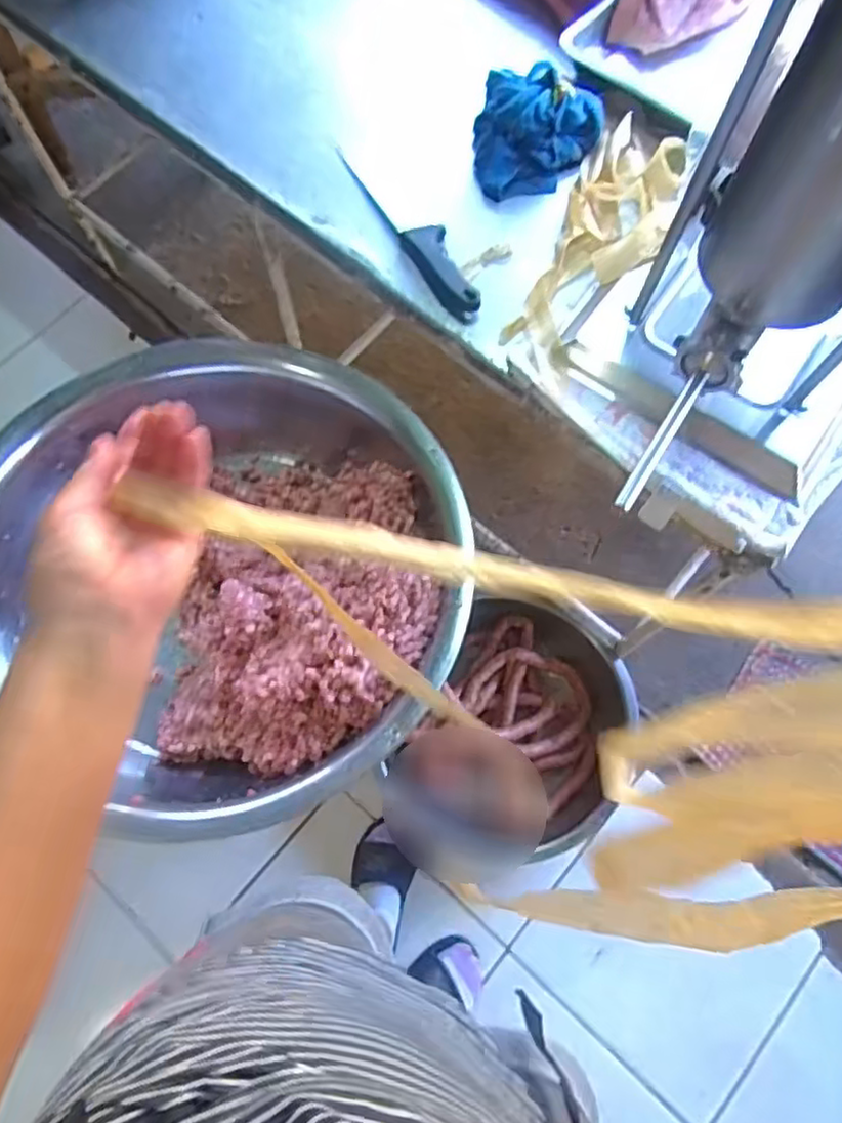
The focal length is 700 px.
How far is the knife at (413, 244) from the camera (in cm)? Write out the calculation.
Opposite edges: (343, 151), (464, 324)
Actual span parallel to the image plane ≈ 25.3 cm
Span in the image = √((464 − 343)² + (324 − 151)²) = 211 px
Distance = focal length × actual span ÷ span in the image = 700 × 25.3 ÷ 211 = 83.9 cm
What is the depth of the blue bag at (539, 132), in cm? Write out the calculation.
Opposite edges: (540, 61), (540, 195)
Actual span parallel to the image plane ≈ 16.3 cm
Span in the image = 195 − 61 = 134 px
Distance = focal length × actual span ÷ span in the image = 700 × 16.3 ÷ 134 = 85.1 cm
